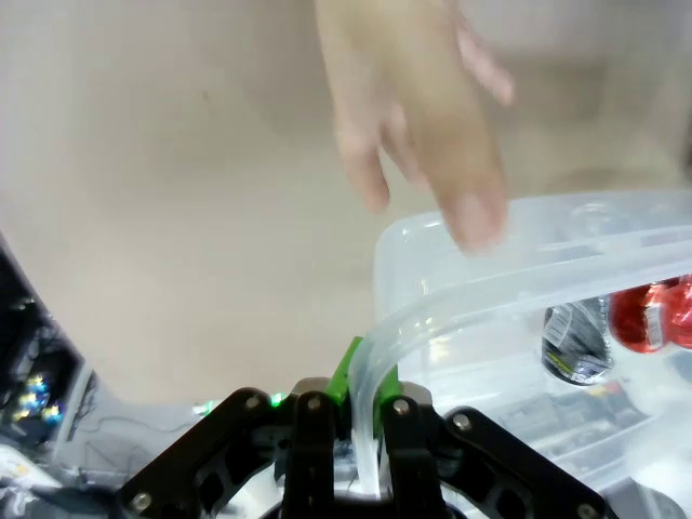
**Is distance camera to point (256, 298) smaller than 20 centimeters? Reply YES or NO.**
NO.

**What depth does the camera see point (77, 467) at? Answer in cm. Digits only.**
245.4

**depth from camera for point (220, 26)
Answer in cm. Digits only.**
26.3

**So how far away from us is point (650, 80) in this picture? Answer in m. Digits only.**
0.300

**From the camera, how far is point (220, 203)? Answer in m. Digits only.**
0.363

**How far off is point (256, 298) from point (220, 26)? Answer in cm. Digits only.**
29.0

